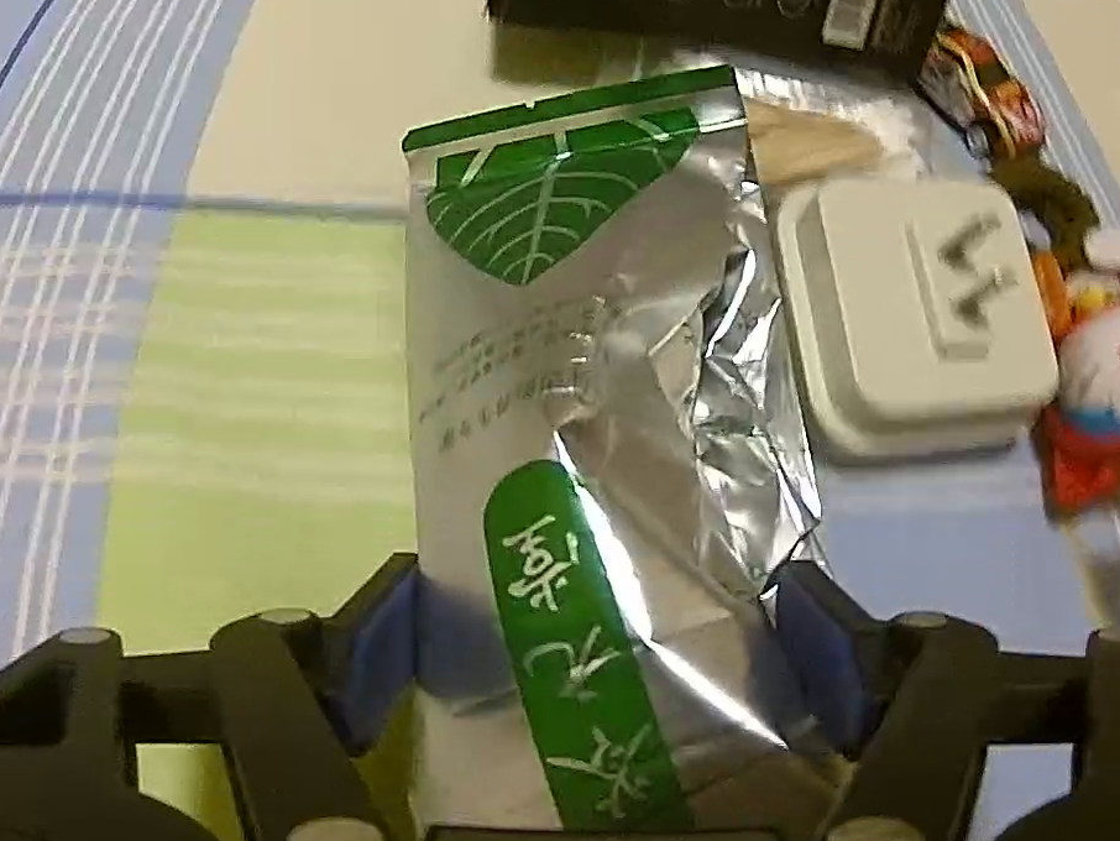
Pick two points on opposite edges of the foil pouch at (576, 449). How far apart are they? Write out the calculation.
Real size ≈ 6.1 cm
Edges: (413, 452), (807, 447)
Apparent size = √((807 − 413)² + (452 − 447)²) = 394 px
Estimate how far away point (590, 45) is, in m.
0.265
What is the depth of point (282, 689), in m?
0.083
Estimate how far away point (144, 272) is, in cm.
19.7
